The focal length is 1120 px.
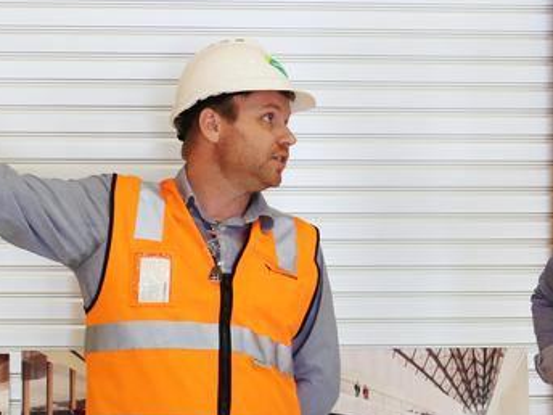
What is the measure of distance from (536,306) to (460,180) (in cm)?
113

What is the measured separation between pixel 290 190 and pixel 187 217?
125 cm

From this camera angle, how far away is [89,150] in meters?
3.78

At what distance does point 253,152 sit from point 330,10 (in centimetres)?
135

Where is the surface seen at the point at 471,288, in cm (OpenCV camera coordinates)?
(66, 27, 376)

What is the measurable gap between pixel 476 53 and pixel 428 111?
0.26 meters

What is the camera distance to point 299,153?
149 inches

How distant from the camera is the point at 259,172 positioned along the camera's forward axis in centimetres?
259

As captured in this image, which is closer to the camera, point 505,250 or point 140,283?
point 140,283

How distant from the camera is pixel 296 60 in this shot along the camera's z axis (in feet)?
12.4

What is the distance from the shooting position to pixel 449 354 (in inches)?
146

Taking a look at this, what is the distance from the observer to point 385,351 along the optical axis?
3702mm

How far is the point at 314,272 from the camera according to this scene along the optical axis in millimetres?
2668

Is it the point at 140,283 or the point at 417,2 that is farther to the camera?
the point at 417,2

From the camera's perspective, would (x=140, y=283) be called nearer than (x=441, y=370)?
Yes

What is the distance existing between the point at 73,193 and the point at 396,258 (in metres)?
1.54

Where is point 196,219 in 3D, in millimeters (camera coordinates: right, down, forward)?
(-182, 28, 2604)

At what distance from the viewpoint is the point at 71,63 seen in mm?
3796

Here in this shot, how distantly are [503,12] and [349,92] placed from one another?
1.95 ft

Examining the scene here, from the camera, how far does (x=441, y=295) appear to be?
375cm

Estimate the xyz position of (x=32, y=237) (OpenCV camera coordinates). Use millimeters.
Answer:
(-515, 63, 2425)
